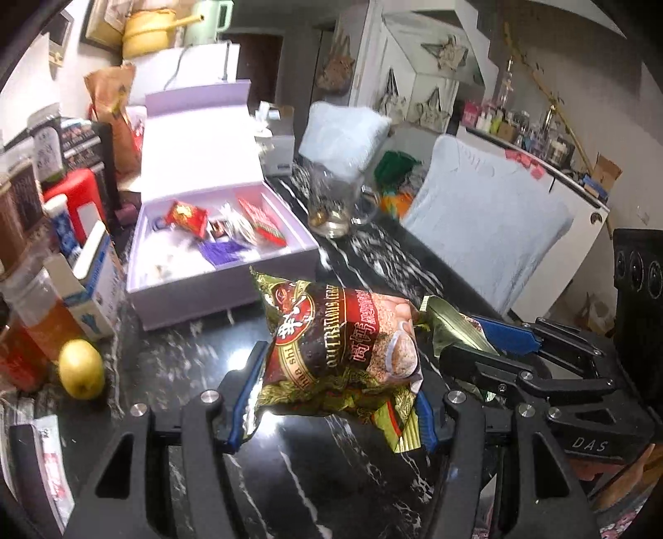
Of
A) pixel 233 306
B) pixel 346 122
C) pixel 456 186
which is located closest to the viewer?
pixel 233 306

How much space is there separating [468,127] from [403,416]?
6.305 ft

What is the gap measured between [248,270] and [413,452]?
0.243 m

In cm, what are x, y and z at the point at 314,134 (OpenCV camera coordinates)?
(-6.3, -58.1, 89.9)

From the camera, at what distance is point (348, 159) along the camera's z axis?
77.5cm

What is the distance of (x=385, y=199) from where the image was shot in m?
1.609

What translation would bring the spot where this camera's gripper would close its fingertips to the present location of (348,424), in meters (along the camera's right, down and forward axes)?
(0.016, 0.092, 0.068)

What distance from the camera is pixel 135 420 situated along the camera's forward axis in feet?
0.180

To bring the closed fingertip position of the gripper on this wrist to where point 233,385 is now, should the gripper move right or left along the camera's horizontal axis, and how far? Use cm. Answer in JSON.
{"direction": "left", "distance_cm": 3.4}

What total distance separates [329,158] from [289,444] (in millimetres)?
878

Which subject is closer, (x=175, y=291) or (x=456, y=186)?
(x=175, y=291)

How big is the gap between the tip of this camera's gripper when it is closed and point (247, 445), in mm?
128

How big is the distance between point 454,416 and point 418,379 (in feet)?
0.071

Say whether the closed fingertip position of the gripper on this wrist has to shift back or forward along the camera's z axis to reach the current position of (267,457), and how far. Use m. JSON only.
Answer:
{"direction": "forward", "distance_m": 0.034}

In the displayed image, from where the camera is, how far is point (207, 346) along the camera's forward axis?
233mm

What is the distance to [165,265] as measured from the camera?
0.286 metres

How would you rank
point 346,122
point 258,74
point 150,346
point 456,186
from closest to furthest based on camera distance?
point 150,346 → point 456,186 → point 346,122 → point 258,74

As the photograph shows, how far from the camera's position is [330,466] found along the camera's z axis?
0.549 feet

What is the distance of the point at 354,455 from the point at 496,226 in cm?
60.8

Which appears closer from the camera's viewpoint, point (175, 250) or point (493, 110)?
point (175, 250)

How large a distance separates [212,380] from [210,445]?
17.9cm

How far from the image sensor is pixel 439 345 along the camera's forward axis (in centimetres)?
12.8

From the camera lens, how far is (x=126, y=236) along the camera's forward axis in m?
0.344

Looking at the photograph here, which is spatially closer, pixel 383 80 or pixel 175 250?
pixel 175 250

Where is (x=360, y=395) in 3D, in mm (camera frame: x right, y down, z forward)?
(12, 44, 90)

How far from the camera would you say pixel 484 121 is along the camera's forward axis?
1249 millimetres

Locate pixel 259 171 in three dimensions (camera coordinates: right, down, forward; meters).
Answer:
(-0.129, -0.198, 0.422)
